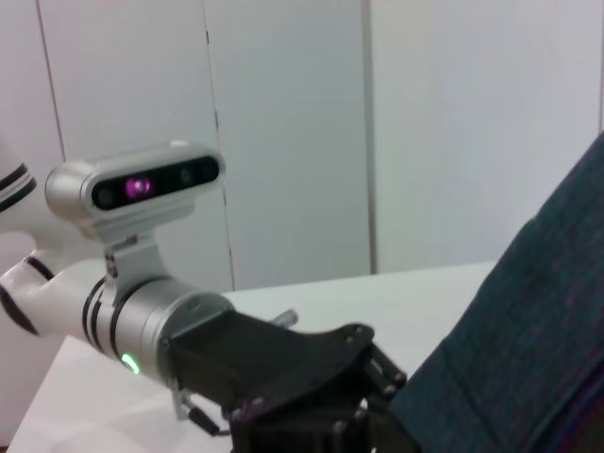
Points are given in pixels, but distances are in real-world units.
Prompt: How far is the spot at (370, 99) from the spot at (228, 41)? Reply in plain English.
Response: The straight-line distance between the spot at (370, 99) and the spot at (228, 41) is 1.2 feet.

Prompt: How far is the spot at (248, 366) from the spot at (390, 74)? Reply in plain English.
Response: The straight-line distance between the spot at (248, 366) and the spot at (390, 74) is 3.5 feet.

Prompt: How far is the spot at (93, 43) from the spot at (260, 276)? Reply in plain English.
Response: The straight-line distance between the spot at (93, 43) and the spot at (260, 276) is 2.2 feet.

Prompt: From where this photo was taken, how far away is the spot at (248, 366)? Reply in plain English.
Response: In camera coordinates, the spot at (248, 366) has a depth of 0.9 feet.

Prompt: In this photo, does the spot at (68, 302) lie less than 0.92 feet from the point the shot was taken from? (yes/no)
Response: No.

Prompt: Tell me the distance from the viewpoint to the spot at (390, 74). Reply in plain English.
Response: The spot at (390, 74) sits 4.1 feet from the camera.

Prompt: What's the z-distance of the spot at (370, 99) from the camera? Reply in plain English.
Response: From the lens, the spot at (370, 99) is about 4.6 feet away.

